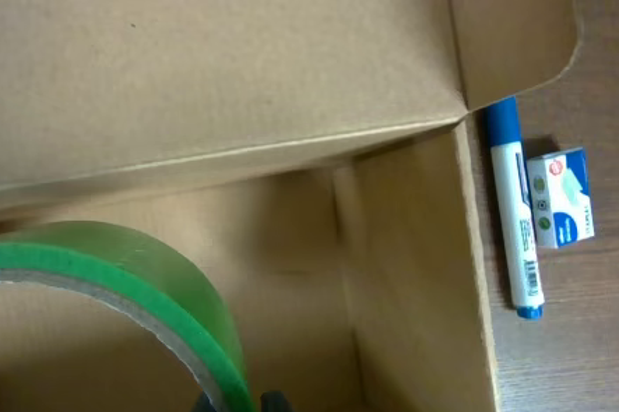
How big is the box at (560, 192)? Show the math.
Actual size: about 5.2 cm
Endpoints: (555, 153), (567, 244)
Apparent size = sqrt((567 - 555)^2 + (244 - 153)^2) = 92 px
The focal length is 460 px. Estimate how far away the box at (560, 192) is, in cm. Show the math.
Depth = focal length * actual size / apparent size = 460 * 5.2 / 92 = 26.0 cm
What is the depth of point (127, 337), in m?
0.222
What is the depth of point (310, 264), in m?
0.240
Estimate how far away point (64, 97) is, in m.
0.115
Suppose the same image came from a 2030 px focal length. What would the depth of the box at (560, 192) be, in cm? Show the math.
Depth = focal length * actual size / apparent size = 2030 * 5.2 / 92 = 114.7 cm
